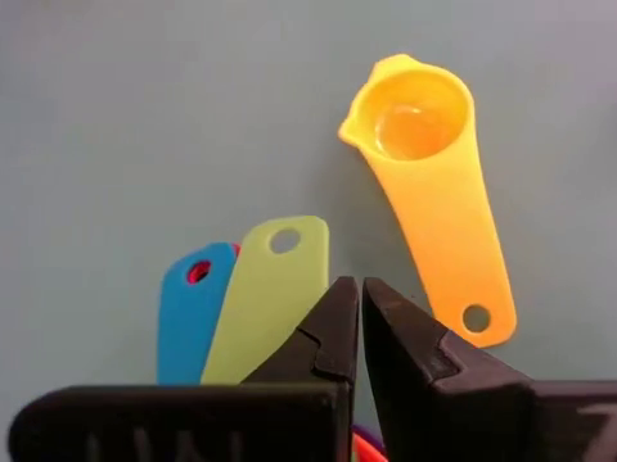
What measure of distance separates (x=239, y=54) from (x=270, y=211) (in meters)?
0.114

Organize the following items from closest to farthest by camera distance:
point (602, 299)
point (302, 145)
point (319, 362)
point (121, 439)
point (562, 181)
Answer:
point (121, 439) < point (319, 362) < point (602, 299) < point (562, 181) < point (302, 145)

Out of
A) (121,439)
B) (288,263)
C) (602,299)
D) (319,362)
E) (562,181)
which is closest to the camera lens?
(121,439)

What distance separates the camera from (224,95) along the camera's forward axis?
248 millimetres

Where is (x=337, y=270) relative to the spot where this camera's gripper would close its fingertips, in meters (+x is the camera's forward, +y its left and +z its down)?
(0.078, 0.002, -0.001)

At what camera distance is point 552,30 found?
0.205 m

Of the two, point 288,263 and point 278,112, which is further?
point 278,112

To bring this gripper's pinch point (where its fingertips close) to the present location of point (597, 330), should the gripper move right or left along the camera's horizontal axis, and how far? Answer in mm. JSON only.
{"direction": "right", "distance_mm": 92}

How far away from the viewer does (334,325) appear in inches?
3.04

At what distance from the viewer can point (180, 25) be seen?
0.937ft

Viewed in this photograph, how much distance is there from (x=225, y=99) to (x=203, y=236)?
8.7 cm

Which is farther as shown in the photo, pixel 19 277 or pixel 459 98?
pixel 19 277

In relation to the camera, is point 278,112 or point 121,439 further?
point 278,112

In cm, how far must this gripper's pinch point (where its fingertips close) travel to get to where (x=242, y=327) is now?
3.8

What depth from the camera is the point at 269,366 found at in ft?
0.209

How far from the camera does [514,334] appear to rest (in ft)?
0.517

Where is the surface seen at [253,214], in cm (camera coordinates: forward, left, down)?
(20.9, 2.7, -0.8)

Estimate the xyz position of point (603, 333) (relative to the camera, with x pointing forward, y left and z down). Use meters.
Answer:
(0.150, -0.110, 0.038)

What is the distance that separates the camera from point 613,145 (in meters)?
0.175

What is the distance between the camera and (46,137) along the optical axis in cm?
27.6

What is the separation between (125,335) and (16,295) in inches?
3.02

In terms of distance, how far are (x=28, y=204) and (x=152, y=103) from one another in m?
0.095

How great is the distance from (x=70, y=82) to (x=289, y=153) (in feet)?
0.598

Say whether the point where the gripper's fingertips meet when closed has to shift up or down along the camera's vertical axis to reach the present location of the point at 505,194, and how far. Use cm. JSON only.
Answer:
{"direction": "up", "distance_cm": 3.4}

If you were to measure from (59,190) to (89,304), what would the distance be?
8.1 centimetres

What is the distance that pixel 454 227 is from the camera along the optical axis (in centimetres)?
16.0

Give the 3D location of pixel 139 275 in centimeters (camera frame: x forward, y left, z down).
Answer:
(21.4, 8.4, 2.2)
